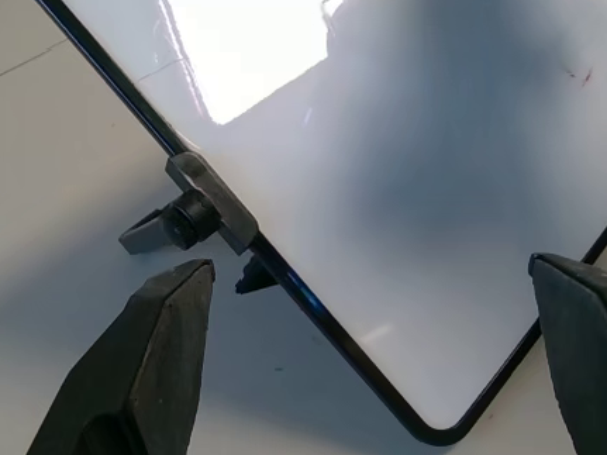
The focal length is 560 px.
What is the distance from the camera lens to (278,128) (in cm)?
9.2

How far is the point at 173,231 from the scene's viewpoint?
0.262 ft

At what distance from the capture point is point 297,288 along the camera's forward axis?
9.0 centimetres

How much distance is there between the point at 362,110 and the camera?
0.332ft

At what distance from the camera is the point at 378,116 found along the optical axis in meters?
0.103

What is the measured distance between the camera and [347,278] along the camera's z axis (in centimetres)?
9.5

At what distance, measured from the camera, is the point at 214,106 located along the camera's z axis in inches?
3.44

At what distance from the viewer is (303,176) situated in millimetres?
93

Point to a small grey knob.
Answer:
[185,213]
